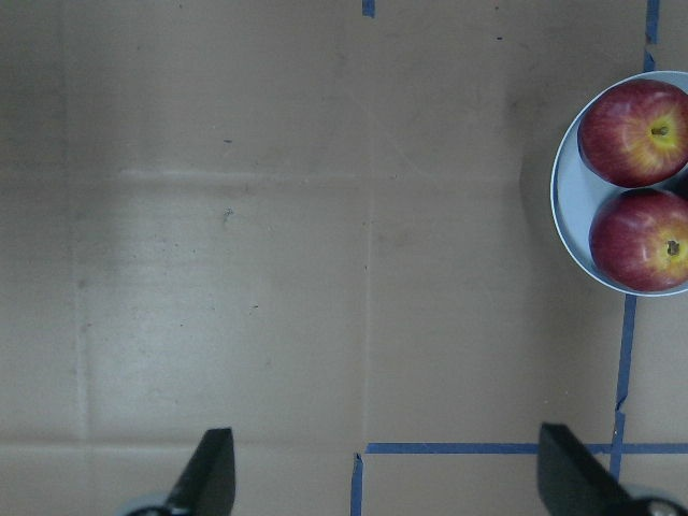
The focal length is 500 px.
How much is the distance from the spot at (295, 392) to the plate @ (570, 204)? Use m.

0.285

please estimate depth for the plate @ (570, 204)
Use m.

0.418

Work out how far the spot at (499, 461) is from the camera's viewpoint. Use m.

0.452

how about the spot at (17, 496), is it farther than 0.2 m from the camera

yes

